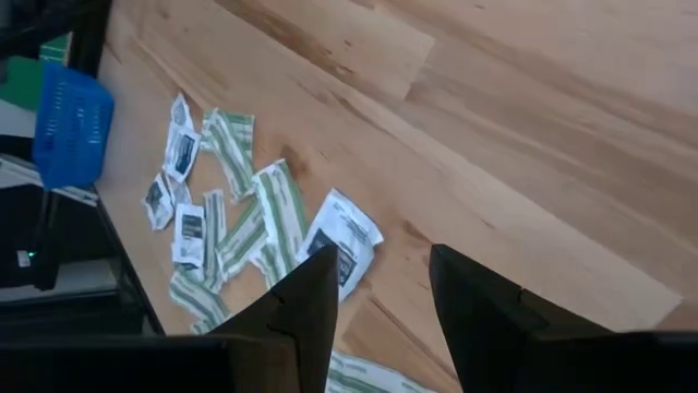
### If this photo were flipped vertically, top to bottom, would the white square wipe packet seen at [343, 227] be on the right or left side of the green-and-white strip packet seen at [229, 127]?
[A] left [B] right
B

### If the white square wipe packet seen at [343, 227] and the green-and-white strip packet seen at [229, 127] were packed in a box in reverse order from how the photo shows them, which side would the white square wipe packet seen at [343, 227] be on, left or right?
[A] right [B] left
B

